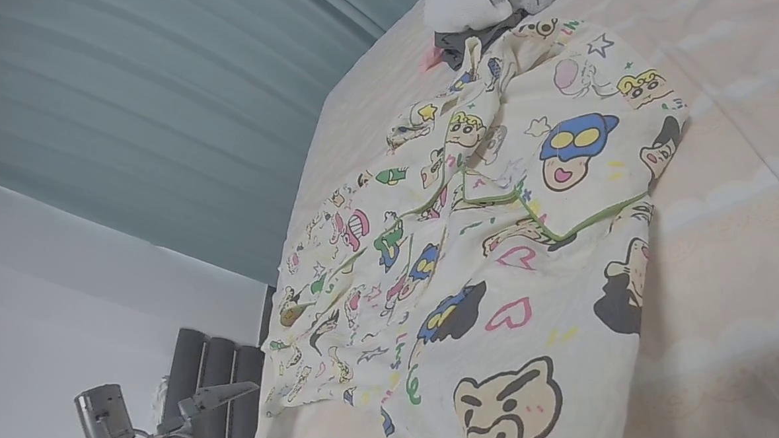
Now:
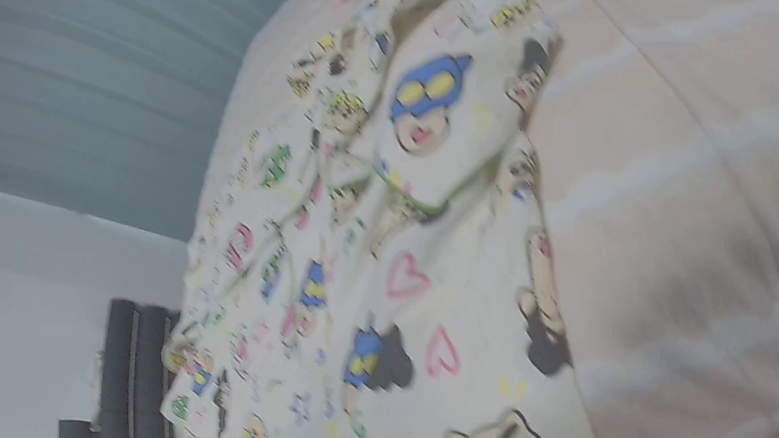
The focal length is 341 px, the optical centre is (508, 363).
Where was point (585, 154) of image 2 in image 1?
[740, 294]
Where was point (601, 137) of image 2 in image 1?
[755, 278]
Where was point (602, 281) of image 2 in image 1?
[756, 425]
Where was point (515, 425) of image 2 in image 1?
moved
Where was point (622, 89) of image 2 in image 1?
[771, 225]
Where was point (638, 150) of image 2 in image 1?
out of view
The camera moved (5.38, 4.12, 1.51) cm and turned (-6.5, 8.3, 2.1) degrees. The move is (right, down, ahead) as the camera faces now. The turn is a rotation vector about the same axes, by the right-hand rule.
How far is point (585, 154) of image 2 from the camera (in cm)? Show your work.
In image 1: (740, 294)
Lens distortion: too large to triangulate
Estimated depth ≈ 13.8 cm
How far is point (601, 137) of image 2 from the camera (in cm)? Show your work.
In image 1: (755, 278)
Lens distortion: too large to triangulate
Estimated depth ≈ 13.5 cm
